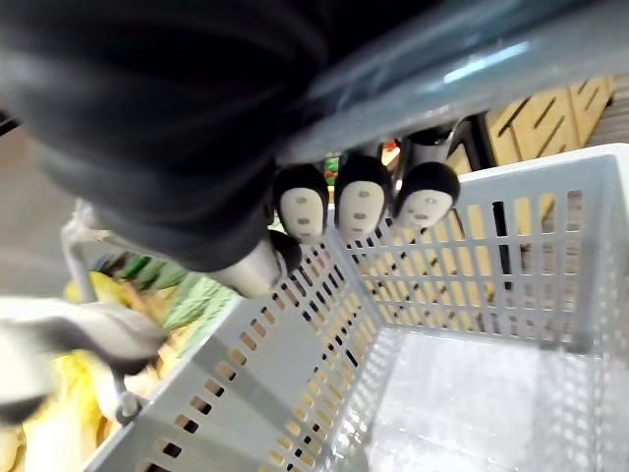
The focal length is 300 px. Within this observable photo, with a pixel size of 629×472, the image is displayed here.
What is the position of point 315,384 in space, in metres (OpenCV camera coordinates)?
(0.009, 0.138, 0.298)

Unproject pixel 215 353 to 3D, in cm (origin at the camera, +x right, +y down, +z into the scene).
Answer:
(-6.6, 7.7, 21.7)

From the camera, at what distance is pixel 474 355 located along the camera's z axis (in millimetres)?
305

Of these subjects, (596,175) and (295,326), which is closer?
(596,175)

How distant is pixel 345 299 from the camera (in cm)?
33.7

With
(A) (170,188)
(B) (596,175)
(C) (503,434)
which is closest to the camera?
(A) (170,188)

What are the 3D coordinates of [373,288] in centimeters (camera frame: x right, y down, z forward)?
(7.9, 4.8, 35.0)

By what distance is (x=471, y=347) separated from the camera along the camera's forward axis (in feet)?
1.02

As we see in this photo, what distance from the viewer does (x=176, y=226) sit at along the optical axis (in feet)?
0.22

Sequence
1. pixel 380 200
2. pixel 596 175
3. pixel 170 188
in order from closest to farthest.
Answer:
pixel 170 188
pixel 380 200
pixel 596 175

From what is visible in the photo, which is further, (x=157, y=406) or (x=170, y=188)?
(x=157, y=406)

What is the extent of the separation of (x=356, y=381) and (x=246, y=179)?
0.33 meters

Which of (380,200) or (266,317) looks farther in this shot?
(266,317)

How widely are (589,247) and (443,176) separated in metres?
0.18

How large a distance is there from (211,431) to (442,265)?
24.3 cm

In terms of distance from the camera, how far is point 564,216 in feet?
0.67

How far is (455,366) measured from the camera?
1.007 ft

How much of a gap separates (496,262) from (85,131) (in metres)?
0.29

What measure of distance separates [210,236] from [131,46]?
0.04m

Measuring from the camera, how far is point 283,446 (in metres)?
0.27

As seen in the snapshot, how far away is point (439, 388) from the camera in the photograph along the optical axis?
0.30m

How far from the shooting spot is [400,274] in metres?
0.31

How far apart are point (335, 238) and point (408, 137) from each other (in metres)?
0.22
